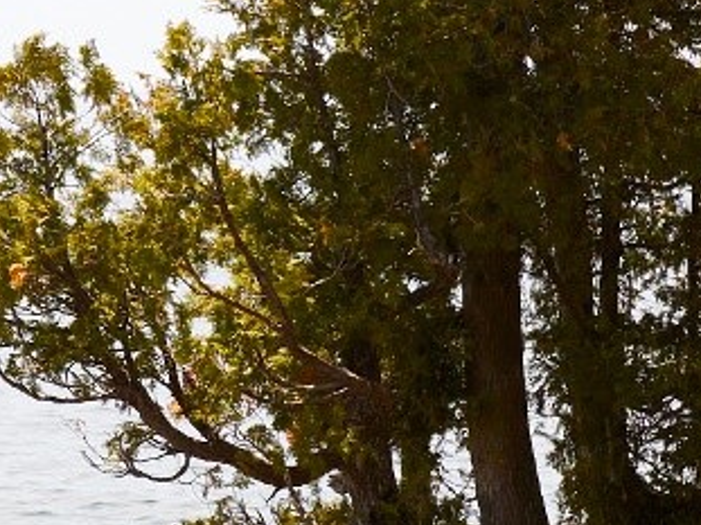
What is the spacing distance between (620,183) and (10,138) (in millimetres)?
3359

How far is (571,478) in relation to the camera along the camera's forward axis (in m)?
17.2

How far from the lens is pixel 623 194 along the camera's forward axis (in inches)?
657

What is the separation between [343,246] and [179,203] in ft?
3.50

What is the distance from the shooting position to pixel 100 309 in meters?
16.7

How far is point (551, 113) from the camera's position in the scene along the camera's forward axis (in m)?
15.7

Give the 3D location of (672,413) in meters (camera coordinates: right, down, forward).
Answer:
(1.80, 0.84, 17.14)

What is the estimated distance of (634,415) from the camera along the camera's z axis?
56.8 feet

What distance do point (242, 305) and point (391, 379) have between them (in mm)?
907

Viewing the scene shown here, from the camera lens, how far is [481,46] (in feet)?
50.9

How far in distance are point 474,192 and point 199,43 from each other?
199 cm

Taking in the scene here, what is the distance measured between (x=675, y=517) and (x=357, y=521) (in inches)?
70.0

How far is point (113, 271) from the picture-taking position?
16.7 m

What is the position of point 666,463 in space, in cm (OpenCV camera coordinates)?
(177, 112, 1718)

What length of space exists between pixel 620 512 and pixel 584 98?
269 cm

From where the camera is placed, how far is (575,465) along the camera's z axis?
17.1 metres

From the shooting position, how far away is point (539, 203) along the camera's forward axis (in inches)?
618

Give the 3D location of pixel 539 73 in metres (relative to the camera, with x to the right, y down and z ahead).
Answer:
(0.97, -0.97, 15.73)
